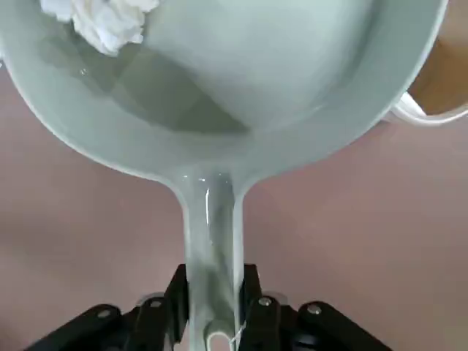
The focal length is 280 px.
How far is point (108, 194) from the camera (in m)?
0.501
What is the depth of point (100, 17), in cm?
16.4
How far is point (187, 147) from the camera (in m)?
0.168
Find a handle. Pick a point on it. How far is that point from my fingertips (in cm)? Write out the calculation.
Where the fingertips would meet: at (219, 276), depth ≈ 15.6 cm
Handle: at (212, 206), depth ≈ 13.9 cm
Ahead = object depth - fingertip depth = 13.9 - 15.6 = -1.7 cm
Right of the fingertips ≈ -0.3 cm
Down from the fingertips ≈ -4.0 cm
Distance = √(ahead² + right² + down²) = √((-1.7)² + (-0.3)² + (-4.0)²) = 4.4 cm
